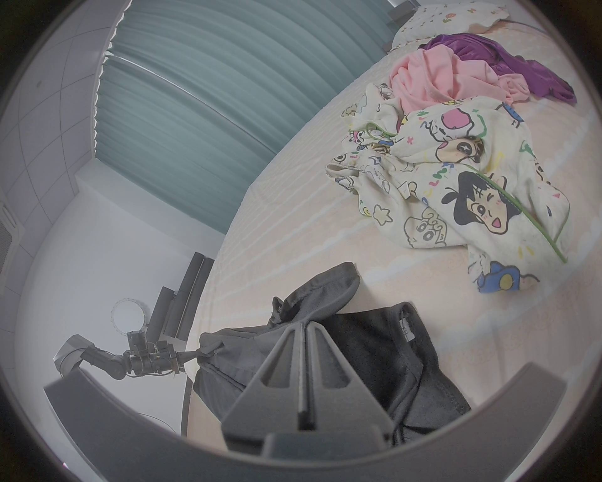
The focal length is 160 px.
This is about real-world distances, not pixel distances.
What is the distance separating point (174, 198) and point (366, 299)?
103.84 inches

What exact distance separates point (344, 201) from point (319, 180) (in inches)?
5.36

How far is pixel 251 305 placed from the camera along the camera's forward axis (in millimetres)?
331

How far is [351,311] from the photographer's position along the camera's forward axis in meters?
0.16

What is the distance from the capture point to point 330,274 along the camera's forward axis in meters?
0.19

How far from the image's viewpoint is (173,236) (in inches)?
75.96

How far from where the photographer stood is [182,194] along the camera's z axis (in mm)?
1867

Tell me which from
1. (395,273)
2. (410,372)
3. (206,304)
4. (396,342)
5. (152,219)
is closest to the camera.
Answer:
(410,372)

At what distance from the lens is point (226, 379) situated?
0.787 ft

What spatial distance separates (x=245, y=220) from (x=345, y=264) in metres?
0.71

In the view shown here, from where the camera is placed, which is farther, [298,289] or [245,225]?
[245,225]

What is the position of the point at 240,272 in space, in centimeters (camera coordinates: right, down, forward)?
(-18.5, 9.5, 48.1)

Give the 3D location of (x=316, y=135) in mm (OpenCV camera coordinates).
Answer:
(66, -440, 604)

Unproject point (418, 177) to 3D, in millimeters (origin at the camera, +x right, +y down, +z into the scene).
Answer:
(102, -55, 116)

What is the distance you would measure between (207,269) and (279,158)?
190.3cm

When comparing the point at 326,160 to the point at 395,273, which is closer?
the point at 395,273

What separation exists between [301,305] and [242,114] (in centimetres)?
165.3

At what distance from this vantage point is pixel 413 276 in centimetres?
13.0

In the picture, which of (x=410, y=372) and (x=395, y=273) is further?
(x=395, y=273)

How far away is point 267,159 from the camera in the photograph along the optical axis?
5.059ft

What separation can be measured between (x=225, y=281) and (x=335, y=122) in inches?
28.25

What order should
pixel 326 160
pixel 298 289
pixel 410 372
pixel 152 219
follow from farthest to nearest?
pixel 152 219 → pixel 326 160 → pixel 298 289 → pixel 410 372

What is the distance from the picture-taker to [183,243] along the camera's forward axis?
6.570 ft
